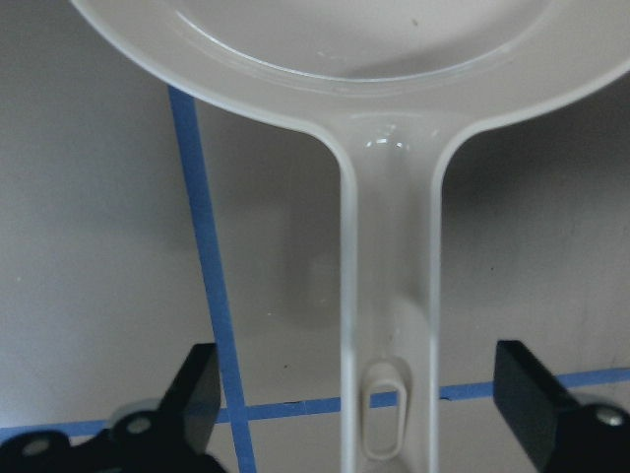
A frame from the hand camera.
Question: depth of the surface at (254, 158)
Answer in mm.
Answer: approx. 203 millimeters

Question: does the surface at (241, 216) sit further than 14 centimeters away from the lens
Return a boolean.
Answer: true

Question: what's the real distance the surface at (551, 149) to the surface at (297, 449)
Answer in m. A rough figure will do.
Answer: approx. 0.21 meters

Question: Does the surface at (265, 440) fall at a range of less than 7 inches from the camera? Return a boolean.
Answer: false

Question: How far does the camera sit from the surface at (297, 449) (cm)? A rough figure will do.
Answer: approx. 26 centimeters

